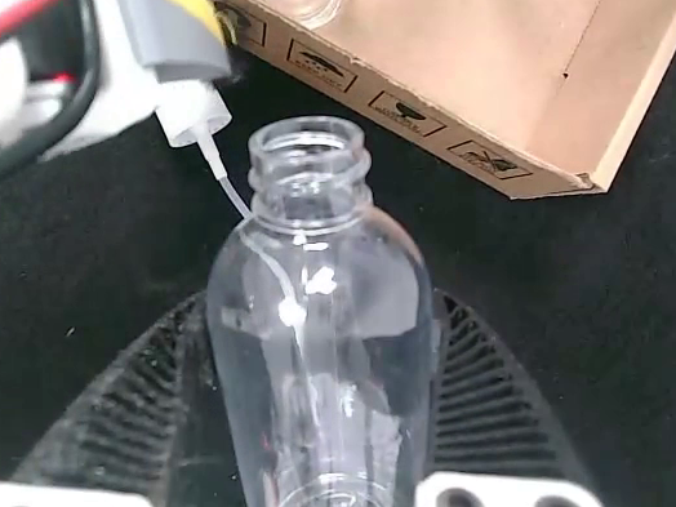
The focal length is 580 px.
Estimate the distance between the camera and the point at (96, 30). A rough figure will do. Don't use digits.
Ten centimetres
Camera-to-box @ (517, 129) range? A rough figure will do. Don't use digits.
Twenty-three centimetres
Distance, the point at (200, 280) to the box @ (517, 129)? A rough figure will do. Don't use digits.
Thirteen centimetres
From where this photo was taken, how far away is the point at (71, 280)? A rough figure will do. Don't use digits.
Twenty-one centimetres
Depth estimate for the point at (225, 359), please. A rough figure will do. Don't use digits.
Twelve centimetres
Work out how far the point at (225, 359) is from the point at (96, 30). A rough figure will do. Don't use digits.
Seven centimetres
